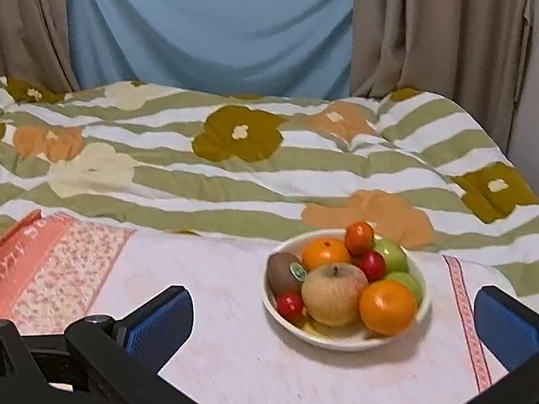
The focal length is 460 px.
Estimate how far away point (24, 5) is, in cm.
137.2
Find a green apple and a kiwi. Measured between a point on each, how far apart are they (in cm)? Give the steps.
Green apple: at (400, 277), depth ≈ 51.0 cm
Kiwi: at (286, 275), depth ≈ 51.5 cm
Gap across the image ≈ 12.8 cm
Depth gap = 51.5 - 51.0 = 0.5 cm
Total distance = sqrt(gap across the image^2 + depth gap^2) = sqrt(12.8^2 + 0.5^2) = 12.8 cm
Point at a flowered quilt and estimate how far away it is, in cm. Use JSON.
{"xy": [138, 154], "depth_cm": 115.2}
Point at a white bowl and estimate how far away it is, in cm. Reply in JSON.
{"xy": [338, 338], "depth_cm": 48.5}
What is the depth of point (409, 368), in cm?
45.9
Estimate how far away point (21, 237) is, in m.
0.560
